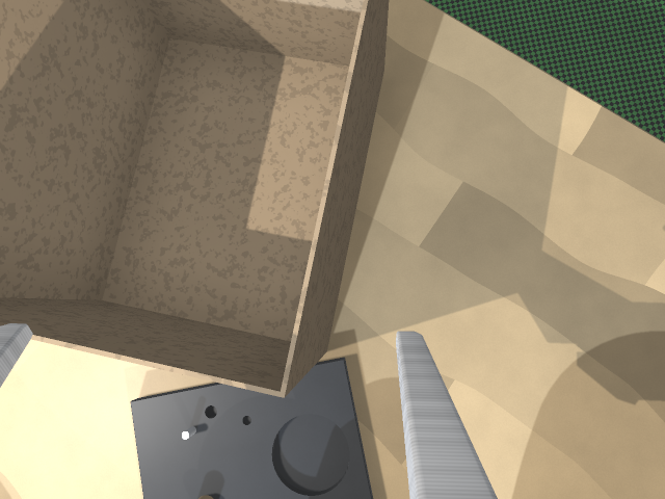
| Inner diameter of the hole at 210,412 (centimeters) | 0.8 |
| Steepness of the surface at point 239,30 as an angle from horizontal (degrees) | 90 |
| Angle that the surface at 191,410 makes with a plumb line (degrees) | 90 |
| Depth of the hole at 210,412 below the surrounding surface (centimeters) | 0.6 |
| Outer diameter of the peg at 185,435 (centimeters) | 0.5 |
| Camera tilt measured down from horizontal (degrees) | 82 |
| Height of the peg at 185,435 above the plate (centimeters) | 1.1 |
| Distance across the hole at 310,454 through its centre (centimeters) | 4.6 |
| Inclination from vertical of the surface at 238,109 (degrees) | 90 |
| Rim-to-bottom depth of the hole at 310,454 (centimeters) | 0.6 |
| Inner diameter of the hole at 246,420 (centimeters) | 0.5 |
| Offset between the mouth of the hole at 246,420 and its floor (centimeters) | 0.4 |
